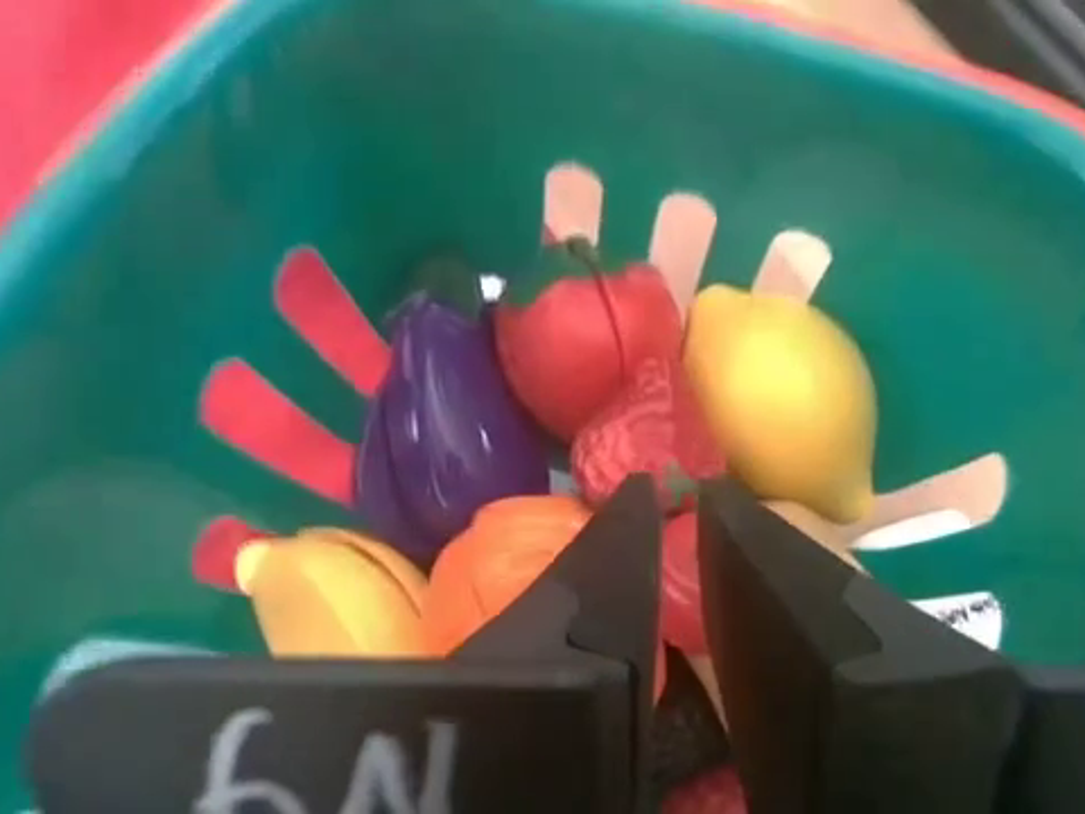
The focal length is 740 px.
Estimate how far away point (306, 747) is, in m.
0.035
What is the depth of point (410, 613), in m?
0.130
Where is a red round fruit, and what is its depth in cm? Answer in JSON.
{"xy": [586, 340], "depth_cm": 14.8}
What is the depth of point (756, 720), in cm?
8.0
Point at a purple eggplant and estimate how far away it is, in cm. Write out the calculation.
Position in the image: (441, 430)
Opposite edges: (356, 461), (505, 385)
Apparent size = √((505 - 356)² + (461 - 385)²) = 167 px
Actual size ≈ 3.5 cm
Depth = focal length · actual size / apparent size = 740 · 3.5 / 167 = 15.5 cm
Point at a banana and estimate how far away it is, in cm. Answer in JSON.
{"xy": [328, 591], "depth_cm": 12.9}
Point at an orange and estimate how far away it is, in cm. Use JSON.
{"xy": [505, 564], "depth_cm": 12.1}
